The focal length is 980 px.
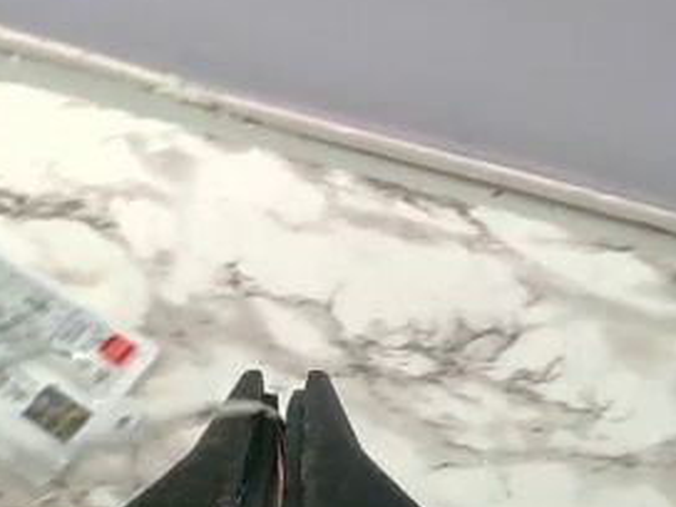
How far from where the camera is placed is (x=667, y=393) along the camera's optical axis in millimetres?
484

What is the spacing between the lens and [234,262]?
0.493m

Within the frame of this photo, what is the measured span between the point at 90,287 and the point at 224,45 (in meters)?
0.159

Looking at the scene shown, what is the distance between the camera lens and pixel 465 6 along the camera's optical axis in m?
0.483

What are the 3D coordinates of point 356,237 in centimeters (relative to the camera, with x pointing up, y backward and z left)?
(0.8, -51.2, -1.0)

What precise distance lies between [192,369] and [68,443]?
6.6 cm

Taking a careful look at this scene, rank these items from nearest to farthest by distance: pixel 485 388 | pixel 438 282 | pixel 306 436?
1. pixel 306 436
2. pixel 485 388
3. pixel 438 282

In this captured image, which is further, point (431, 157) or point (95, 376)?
point (431, 157)

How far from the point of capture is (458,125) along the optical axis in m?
0.549

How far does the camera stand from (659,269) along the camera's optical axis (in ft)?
1.732

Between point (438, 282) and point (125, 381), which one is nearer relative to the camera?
point (125, 381)

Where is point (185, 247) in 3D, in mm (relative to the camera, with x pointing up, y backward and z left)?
(3, -494, 77)

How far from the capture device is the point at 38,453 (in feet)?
1.374

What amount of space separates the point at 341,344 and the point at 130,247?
11.7 cm

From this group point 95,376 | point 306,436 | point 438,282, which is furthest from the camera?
point 438,282

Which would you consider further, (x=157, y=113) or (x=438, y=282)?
(x=157, y=113)

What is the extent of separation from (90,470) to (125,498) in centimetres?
2.0

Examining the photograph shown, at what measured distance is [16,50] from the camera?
554mm

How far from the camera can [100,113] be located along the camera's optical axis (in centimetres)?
53.6

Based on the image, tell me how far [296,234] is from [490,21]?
0.145 m

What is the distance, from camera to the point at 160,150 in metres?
0.527

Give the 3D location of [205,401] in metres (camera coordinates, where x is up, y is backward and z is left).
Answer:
(-0.068, -0.448, 0.061)
